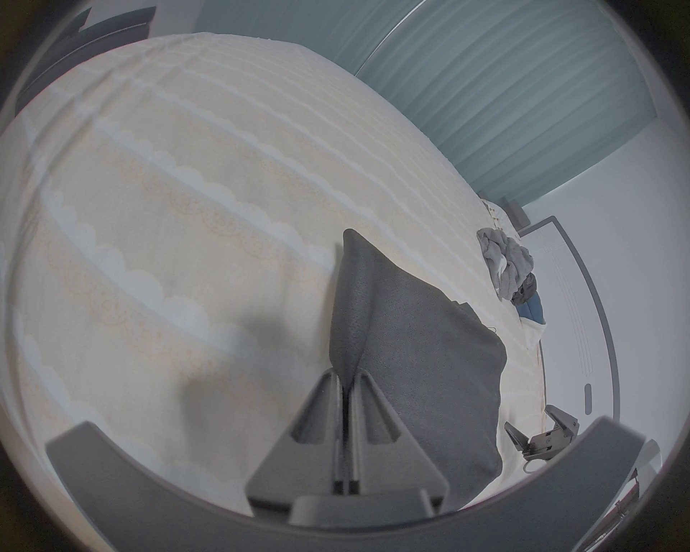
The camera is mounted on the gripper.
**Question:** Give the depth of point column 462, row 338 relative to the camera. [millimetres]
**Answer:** 198 mm

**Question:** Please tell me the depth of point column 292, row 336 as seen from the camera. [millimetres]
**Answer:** 103 mm

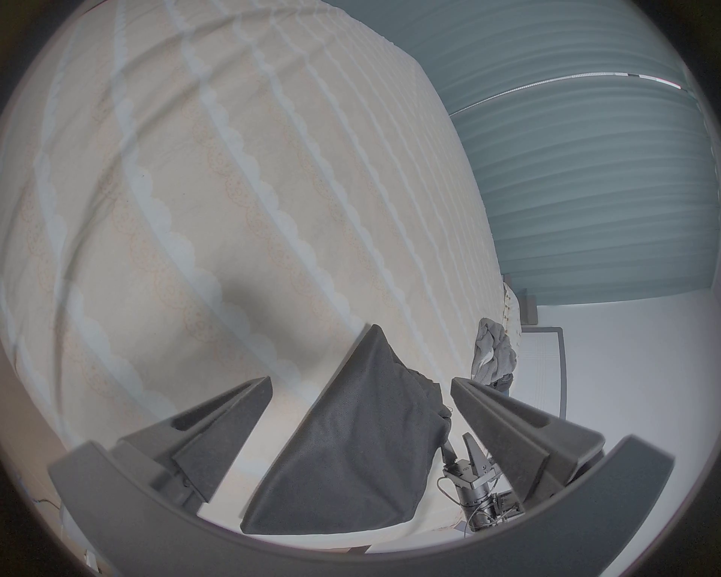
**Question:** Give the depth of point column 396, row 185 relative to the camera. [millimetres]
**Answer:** 269 mm

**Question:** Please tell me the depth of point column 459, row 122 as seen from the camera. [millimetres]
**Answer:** 942 mm

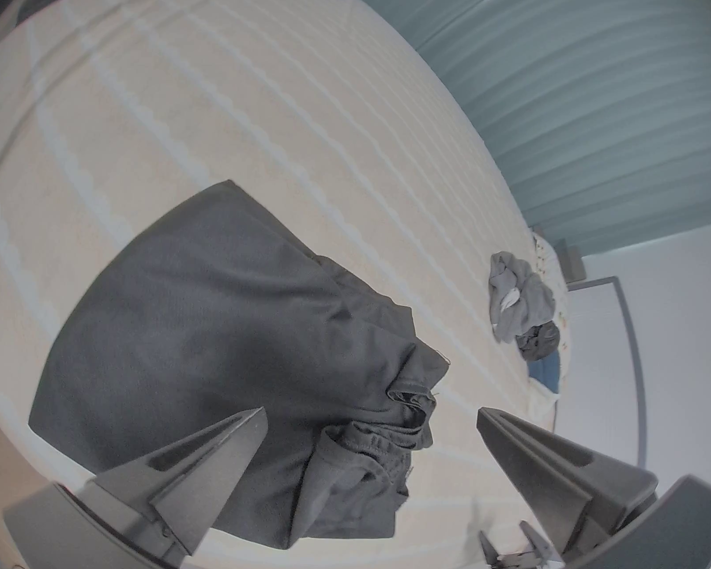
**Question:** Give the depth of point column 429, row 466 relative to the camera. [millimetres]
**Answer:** 231 mm

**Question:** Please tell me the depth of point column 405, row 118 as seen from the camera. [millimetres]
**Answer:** 403 mm

